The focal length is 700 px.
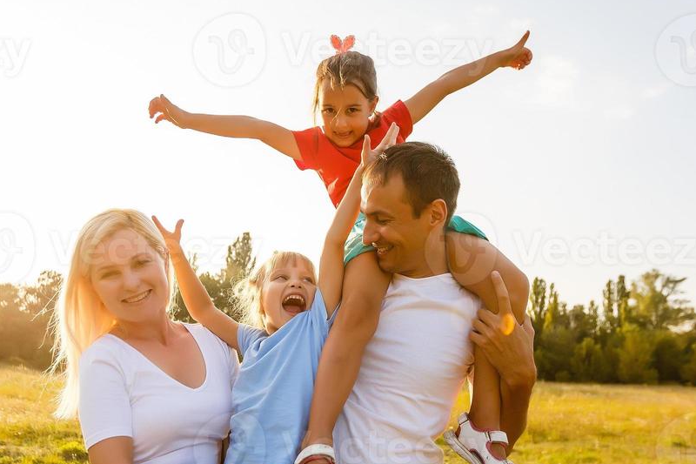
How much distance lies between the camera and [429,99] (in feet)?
14.6

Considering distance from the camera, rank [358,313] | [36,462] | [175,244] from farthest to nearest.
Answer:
[36,462]
[175,244]
[358,313]

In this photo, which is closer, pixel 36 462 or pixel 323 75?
pixel 323 75

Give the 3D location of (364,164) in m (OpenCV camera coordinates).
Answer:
(0.06, -0.28, 2.97)

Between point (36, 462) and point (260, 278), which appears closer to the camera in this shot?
point (260, 278)

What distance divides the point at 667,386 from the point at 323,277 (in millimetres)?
35251

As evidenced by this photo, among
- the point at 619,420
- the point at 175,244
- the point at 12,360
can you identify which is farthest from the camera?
the point at 12,360

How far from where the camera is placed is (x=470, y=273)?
2.81 meters

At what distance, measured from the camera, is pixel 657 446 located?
16.0 meters

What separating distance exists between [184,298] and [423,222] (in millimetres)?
1339

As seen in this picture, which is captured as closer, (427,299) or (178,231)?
(427,299)

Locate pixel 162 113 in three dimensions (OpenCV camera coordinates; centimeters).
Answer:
(-121, -76, 451)

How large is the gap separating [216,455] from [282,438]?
1.07 feet

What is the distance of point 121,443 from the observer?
2408 mm

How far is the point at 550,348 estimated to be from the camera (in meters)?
36.9

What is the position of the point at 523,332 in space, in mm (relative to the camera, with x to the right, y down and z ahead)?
(686, 402, 2818)

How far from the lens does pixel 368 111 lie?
4.40 m

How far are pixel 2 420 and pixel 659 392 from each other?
86.2 ft

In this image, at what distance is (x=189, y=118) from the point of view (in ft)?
15.2

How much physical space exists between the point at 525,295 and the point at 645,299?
4035 cm

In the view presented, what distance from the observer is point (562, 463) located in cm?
1322

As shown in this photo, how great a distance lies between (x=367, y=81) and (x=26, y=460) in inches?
339

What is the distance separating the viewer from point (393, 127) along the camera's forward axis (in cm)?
325
